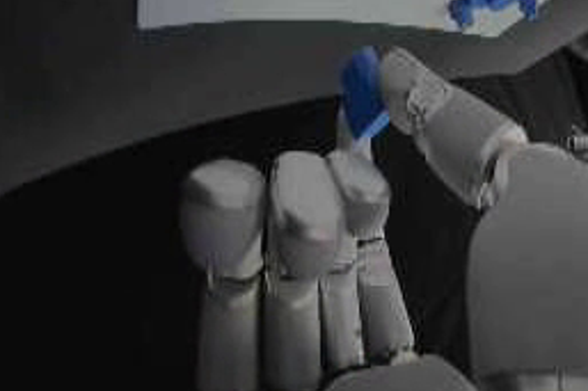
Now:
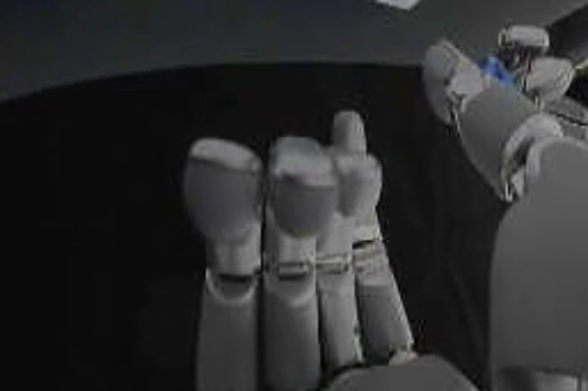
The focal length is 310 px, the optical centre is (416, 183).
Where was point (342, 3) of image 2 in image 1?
[450, 39]
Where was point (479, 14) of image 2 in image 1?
[542, 31]
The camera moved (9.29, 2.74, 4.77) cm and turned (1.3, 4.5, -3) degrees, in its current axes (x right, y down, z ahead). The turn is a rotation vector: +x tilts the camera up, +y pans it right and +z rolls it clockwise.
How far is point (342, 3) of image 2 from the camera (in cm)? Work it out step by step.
In image 1: (450, 39)
Lens distortion: too large to triangulate
Depth ≈ 30.5 cm
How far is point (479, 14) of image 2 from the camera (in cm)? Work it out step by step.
In image 1: (542, 31)
Lens distortion: too large to triangulate
Depth ≈ 48.4 cm
